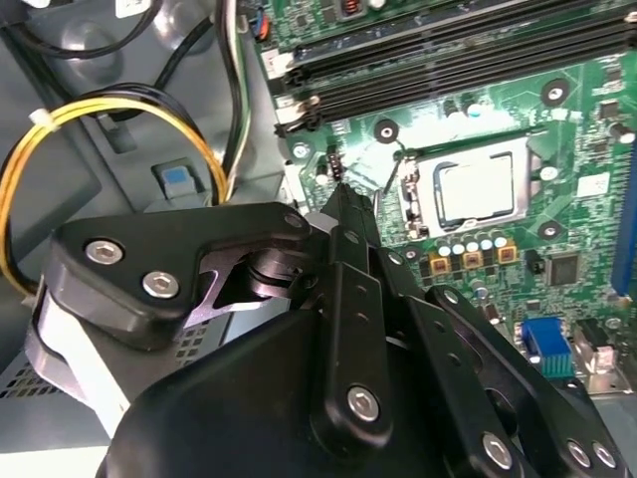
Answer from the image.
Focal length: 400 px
Determine whether the point at column 26, row 449 is located at a distance greater than 5 cm from the camera. Return a boolean.
=> True
Say the depth of the point at column 407, row 309.
=> Approximately 9.8 cm
which one is more distant the point at column 484, row 328 or the point at column 339, row 314
=> The point at column 484, row 328
I'm wondering how far the point at column 339, row 314 is from the point at column 407, row 309.
=> Approximately 2.4 cm
Tell which is farther away: the point at column 125, row 235 or the point at column 566, row 337.
=> The point at column 566, row 337
Estimate how far from the lens the point at column 424, row 218 is.
=> Approximately 21.1 cm
How far from the point at column 484, row 328 is the point at column 424, row 218?
=> Approximately 10.7 cm
